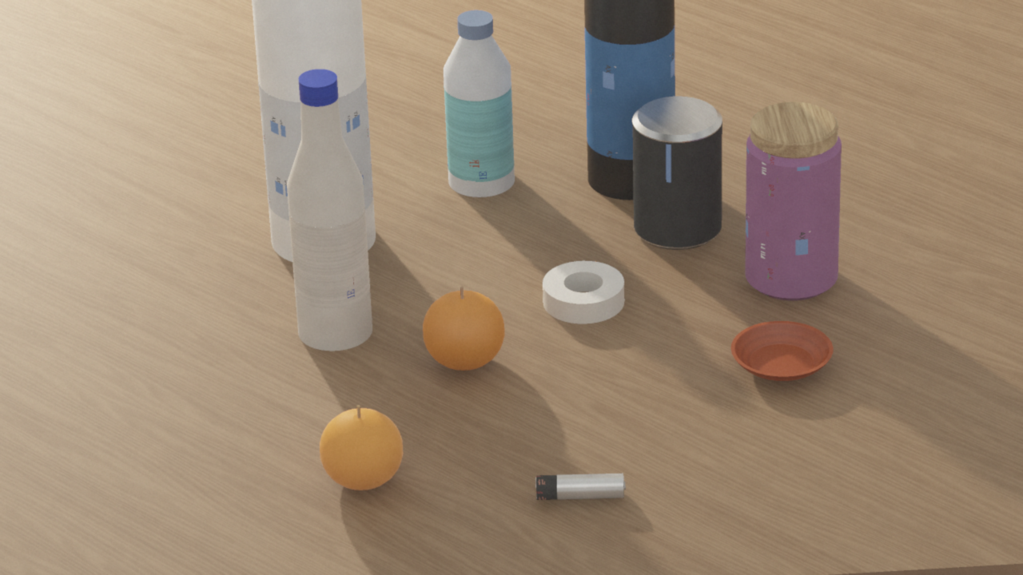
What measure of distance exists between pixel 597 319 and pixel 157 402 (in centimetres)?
36.0

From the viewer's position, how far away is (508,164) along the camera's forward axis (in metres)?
2.798

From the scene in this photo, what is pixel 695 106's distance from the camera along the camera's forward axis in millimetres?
2697

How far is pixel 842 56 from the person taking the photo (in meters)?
2.998

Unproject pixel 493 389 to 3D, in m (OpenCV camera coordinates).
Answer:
(-0.014, 0.080, 2.547)

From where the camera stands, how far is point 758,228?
261.6cm

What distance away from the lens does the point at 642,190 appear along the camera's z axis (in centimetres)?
269.8

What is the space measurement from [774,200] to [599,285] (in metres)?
0.166

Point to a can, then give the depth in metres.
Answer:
(677, 172), 2.672 metres

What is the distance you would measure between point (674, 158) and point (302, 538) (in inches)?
19.41

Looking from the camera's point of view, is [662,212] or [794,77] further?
[794,77]

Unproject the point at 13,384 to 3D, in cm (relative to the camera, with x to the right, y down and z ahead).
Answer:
(-39.3, 7.7, 257.3)

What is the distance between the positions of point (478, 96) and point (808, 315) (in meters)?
0.347

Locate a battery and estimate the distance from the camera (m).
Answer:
[580,486], 2.407 m

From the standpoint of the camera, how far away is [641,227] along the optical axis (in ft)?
8.920

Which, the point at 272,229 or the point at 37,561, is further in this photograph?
the point at 272,229

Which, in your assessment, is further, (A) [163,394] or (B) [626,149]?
(B) [626,149]

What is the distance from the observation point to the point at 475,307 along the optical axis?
2.542 m

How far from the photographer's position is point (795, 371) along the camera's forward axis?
8.358 ft
